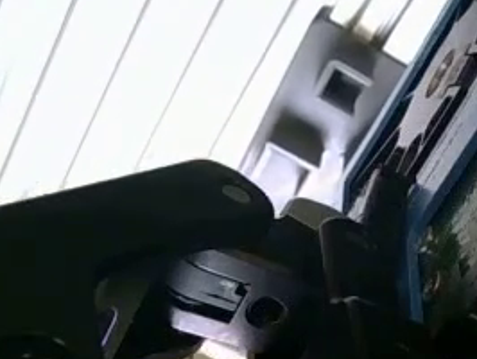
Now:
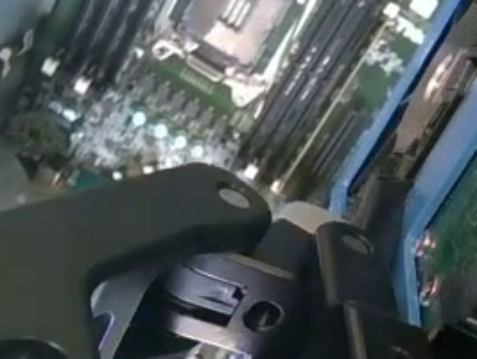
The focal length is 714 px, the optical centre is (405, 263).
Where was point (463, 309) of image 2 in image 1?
moved
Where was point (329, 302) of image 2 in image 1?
on the gripper
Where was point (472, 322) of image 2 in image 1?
moved
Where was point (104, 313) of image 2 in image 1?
on the gripper
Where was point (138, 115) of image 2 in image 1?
out of view
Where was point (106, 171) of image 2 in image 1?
out of view
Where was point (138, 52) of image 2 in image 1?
out of view
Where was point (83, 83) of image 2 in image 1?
out of view
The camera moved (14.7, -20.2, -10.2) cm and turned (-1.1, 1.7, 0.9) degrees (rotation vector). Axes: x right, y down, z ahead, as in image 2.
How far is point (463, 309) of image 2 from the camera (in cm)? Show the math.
In image 1: it moved, so can't triangulate
Depth by eye ~ 11.5 cm
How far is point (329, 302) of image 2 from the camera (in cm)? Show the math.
In image 1: it moves with the camera, so can't triangulate
Depth by eye ~ 10.4 cm
